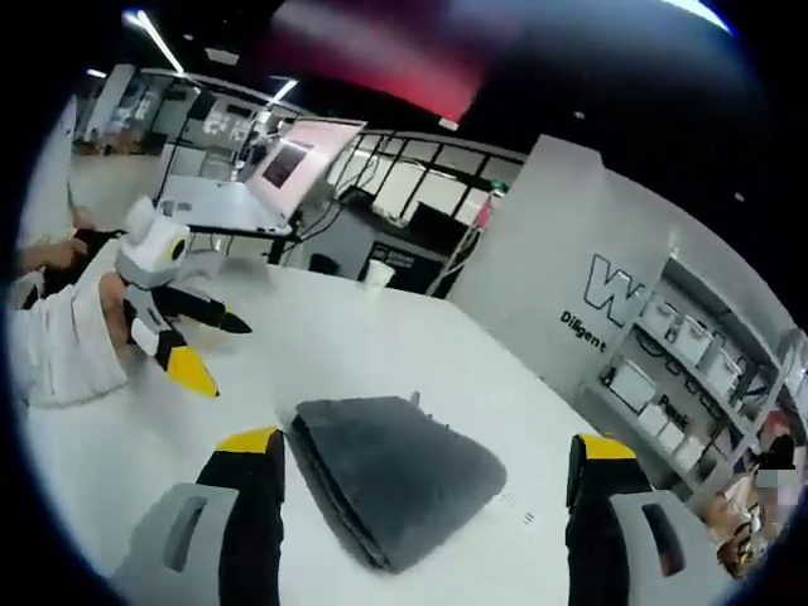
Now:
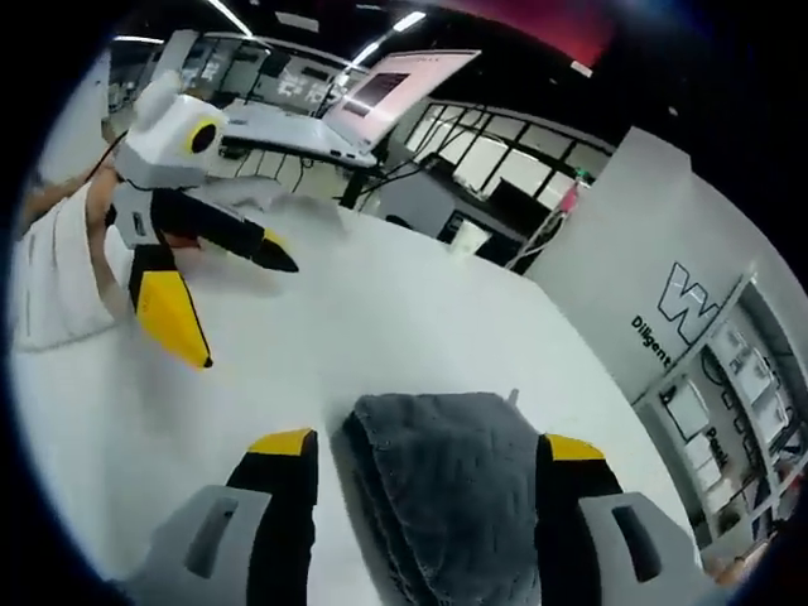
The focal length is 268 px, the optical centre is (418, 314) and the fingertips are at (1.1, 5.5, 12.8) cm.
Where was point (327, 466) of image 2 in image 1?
[290, 460]
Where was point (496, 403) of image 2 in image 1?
[399, 403]
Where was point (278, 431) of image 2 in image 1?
[243, 431]
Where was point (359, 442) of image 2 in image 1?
[304, 433]
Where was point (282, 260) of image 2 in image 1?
[240, 326]
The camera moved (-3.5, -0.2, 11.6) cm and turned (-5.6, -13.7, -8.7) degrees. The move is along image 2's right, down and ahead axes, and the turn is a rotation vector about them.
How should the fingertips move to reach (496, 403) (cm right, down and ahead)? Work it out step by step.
Match in image 1: (399, 403)
Lens distortion: too large to triangulate
Estimated depth ≈ 23.0 cm
Right of the camera ≈ 7.2 cm
Down from the camera ≈ 8.2 cm
Offset = (right, down, depth) − fingertips = (7.2, 8.2, 23.0) − (1.1, 5.5, 12.8) = (6.1, 2.7, 10.2) cm
Would closing now pinch that exact spot? no
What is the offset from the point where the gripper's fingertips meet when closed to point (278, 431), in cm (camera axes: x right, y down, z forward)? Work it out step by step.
Match in image 1: (243, 431)
Lens distortion: too large to triangulate
Estimated depth ≈ 15.1 cm
Right of the camera ≈ -9.5 cm
Down from the camera ≈ 7.9 cm
Offset = (right, down, depth) − fingertips = (-9.5, 7.9, 15.1) − (1.1, 5.5, 12.8) = (-10.6, 2.4, 2.3) cm
Would closing now pinch that exact spot? no
